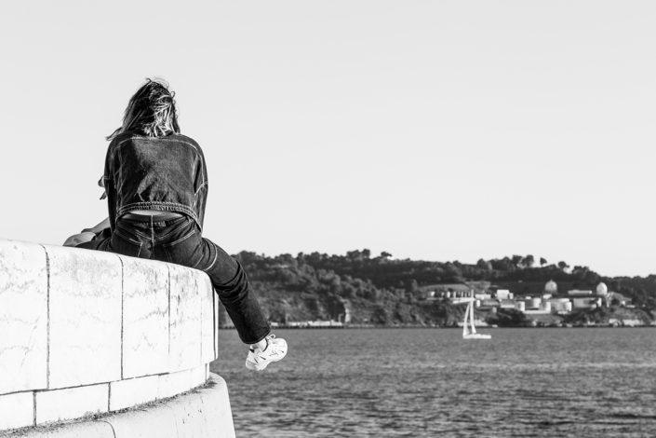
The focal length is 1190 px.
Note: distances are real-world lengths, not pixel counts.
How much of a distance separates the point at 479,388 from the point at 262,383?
14.0m

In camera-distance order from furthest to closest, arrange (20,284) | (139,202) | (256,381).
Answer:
(256,381) > (139,202) > (20,284)

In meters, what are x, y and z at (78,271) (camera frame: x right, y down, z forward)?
(-0.84, 0.18, 4.01)

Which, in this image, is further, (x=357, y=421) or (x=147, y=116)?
(x=357, y=421)

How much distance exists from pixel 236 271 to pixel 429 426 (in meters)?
39.3

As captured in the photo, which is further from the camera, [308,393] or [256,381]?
[256,381]

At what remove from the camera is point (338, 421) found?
46.7 meters

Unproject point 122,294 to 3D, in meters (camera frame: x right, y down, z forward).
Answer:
(-0.76, 0.28, 4.43)

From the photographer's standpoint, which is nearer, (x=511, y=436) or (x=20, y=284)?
(x=20, y=284)

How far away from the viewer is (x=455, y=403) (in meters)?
55.2

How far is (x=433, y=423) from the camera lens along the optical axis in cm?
4553

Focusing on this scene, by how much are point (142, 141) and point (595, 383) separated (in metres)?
69.3

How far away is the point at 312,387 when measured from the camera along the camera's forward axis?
7012 cm

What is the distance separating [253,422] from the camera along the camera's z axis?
4700 centimetres

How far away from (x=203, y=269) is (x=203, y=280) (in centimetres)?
8

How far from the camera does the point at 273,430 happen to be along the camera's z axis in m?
43.1

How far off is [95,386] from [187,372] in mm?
1294

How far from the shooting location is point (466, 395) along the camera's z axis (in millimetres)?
61219

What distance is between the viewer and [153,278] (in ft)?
15.9

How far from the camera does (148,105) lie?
18.9 feet

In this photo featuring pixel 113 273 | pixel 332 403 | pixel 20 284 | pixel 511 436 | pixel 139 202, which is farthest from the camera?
pixel 332 403

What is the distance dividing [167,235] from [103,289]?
1.37 metres

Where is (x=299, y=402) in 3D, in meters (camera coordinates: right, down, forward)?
(-1.39, 8.79, 57.41)
